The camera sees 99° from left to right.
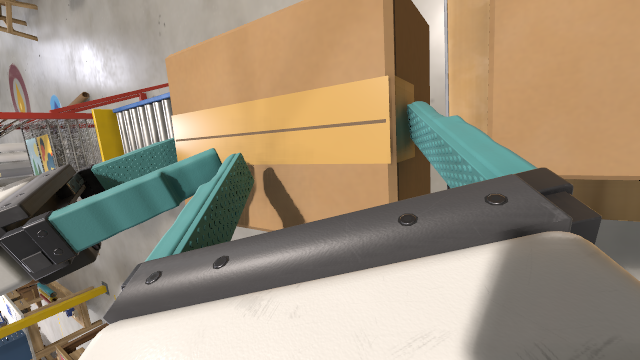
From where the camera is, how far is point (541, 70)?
221 mm

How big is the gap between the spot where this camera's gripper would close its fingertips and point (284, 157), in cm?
3.3

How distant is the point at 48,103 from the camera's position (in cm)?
429.2

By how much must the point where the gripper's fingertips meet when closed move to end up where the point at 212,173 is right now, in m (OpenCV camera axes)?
(-0.078, 0.018, 0.007)

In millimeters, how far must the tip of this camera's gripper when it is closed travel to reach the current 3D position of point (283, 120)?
36

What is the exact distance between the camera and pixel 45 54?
397.5cm

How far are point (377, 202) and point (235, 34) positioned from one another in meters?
0.16

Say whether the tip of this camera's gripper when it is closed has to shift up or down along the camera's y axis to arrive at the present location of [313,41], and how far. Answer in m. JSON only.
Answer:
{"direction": "up", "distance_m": 0.063}

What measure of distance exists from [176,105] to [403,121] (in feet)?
0.69

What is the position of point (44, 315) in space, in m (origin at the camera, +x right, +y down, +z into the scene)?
(-3.792, 1.865, 3.795)

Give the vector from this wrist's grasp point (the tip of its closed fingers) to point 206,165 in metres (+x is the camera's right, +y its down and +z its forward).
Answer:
(-0.081, 0.013, 0.004)

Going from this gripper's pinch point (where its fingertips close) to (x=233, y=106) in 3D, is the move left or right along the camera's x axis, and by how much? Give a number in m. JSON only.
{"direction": "left", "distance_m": 0.072}

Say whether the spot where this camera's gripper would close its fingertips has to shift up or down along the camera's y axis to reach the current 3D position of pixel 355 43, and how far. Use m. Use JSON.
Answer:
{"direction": "up", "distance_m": 0.055}

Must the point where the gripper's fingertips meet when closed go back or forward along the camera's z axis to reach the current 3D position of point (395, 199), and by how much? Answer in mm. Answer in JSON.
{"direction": "back", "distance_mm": 22}

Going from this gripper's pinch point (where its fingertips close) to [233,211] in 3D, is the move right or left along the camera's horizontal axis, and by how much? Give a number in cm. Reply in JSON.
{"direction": "left", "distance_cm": 5.2}

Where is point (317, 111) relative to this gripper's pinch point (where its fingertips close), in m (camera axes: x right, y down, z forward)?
(-0.005, -0.021, -0.007)

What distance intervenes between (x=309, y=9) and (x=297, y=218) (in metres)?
0.14

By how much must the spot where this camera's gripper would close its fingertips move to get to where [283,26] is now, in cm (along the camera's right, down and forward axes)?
(-2.8, -7.8, -0.3)

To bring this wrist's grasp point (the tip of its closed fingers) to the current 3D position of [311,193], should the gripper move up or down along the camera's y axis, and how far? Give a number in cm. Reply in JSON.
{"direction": "down", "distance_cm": 3.2}

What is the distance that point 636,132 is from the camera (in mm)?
199
